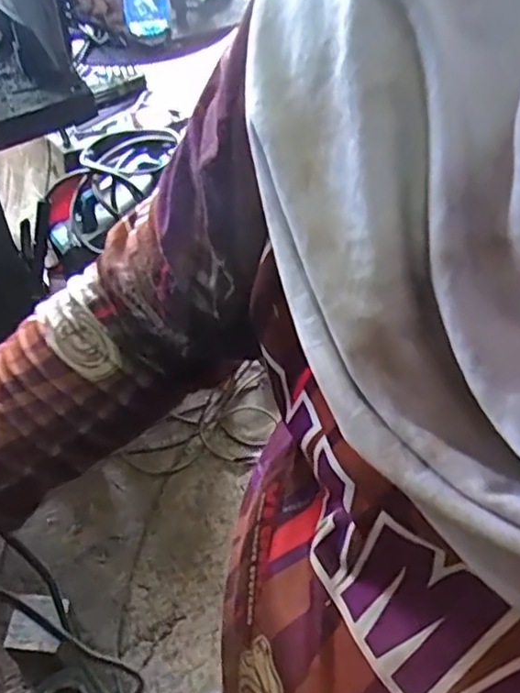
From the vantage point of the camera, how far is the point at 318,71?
212 millimetres

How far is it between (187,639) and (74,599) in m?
0.244

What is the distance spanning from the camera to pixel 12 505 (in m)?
0.362

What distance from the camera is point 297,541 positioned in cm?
32.1

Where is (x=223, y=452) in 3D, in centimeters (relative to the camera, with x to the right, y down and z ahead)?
(-8.9, 25.6, 152.0)

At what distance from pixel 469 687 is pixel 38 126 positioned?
1.079 m

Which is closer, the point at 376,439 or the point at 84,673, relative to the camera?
the point at 376,439

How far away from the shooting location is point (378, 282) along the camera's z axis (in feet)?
0.635

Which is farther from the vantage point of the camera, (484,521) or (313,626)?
(313,626)

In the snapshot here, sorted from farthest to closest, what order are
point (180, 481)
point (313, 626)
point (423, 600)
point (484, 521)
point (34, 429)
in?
point (180, 481), point (34, 429), point (313, 626), point (423, 600), point (484, 521)

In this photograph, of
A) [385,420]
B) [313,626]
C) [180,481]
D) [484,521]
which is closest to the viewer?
[484,521]

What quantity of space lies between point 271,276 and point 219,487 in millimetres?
1262

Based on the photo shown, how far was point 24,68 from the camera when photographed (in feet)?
3.563

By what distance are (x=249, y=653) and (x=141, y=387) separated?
6.28 inches

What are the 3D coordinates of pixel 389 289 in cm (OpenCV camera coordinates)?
(3.9, -1.7, 19.3)

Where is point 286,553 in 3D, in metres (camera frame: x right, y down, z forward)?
(0.013, 0.105, 0.320)

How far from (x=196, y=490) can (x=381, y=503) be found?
1259 mm

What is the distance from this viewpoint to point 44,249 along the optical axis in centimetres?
145.5

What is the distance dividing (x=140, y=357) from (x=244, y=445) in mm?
1199

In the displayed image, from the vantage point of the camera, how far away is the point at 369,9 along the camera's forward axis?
193 millimetres

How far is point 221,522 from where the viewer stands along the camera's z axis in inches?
54.80

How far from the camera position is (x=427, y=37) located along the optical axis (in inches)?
7.33

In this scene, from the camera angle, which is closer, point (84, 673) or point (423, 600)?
point (423, 600)
